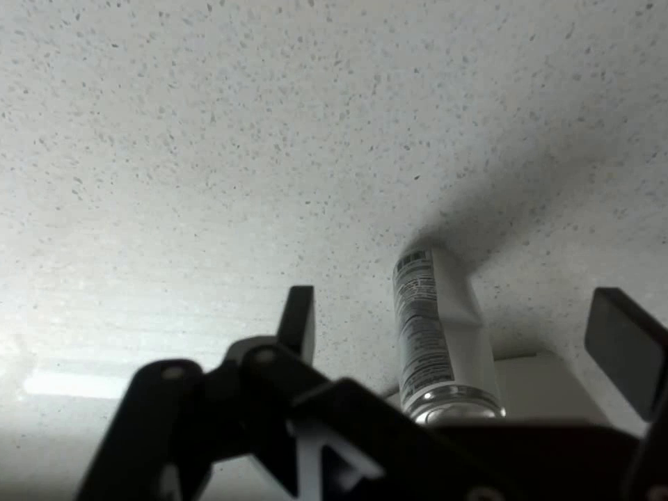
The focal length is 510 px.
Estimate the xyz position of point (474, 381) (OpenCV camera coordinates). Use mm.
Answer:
(77, 72, 277)

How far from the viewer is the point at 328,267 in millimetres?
406

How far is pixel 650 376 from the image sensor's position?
12.5cm

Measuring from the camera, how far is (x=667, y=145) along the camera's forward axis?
339 mm

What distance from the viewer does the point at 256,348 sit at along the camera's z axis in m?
0.118

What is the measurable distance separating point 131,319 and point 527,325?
0.337 meters

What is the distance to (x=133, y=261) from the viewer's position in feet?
1.353

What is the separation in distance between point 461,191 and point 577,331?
173 millimetres

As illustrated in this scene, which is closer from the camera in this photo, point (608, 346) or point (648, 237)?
point (608, 346)

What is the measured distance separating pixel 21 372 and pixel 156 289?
0.179 metres

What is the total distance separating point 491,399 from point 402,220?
153 mm

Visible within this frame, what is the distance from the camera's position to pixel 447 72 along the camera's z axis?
0.323 m

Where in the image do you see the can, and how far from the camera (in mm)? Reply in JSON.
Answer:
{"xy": [440, 327], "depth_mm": 313}

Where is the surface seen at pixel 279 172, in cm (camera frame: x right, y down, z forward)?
(-3.9, -5.6, 36.5)

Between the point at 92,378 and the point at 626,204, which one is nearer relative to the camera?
the point at 626,204

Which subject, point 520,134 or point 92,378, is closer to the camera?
point 520,134

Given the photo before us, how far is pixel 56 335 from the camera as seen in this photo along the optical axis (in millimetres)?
459

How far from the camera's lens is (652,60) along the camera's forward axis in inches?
12.29
